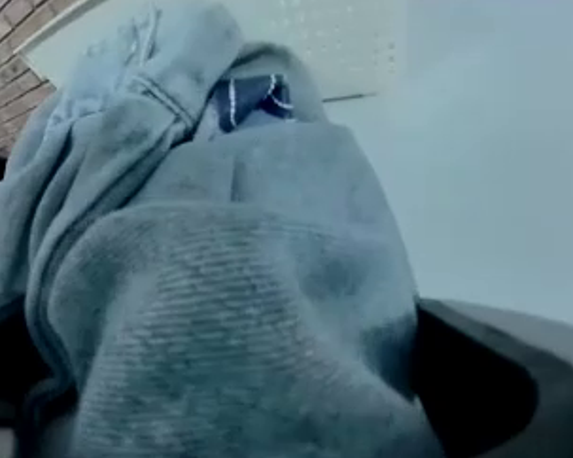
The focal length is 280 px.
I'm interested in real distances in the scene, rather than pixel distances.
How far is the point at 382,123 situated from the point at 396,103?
2.3 cm

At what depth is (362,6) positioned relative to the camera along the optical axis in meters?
0.137

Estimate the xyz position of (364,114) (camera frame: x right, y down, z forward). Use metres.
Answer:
(0.063, -0.086, 0.210)

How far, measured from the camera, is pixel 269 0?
133 millimetres

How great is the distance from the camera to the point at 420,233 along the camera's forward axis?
6.63 inches

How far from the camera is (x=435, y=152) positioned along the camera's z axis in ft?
0.601

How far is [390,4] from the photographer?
13.5cm

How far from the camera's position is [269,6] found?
137 mm

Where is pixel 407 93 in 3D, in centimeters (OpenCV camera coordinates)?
(10.0, -10.2, 20.7)

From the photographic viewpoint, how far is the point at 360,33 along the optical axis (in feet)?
0.508

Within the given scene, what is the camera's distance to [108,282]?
62mm

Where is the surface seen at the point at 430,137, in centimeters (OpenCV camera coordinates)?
(10.3, -6.0, 18.9)

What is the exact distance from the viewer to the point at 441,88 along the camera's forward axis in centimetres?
20.0

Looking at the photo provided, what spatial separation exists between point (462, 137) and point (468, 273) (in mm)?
93

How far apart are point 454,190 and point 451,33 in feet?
0.562
